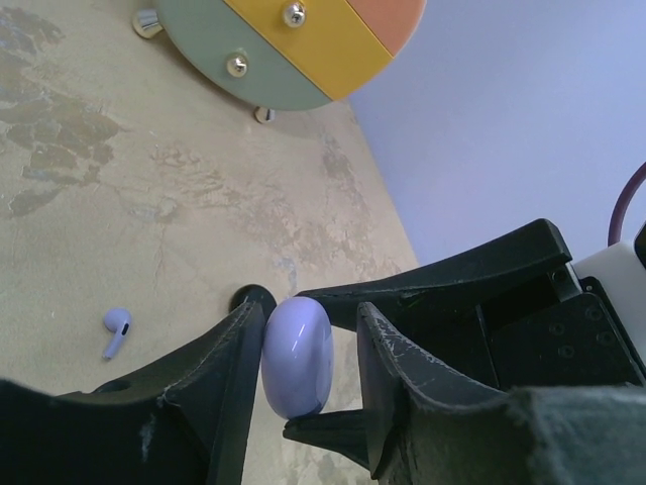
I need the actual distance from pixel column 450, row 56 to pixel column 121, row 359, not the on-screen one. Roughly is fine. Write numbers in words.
sixty-five centimetres
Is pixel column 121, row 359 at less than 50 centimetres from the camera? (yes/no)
yes
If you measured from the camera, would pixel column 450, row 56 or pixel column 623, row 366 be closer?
pixel column 623, row 366
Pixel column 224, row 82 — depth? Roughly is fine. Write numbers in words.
forty-one centimetres
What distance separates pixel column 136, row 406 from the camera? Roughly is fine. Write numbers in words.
five centimetres
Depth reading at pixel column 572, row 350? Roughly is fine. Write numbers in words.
fifteen centimetres
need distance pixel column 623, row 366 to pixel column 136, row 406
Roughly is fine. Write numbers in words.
sixteen centimetres
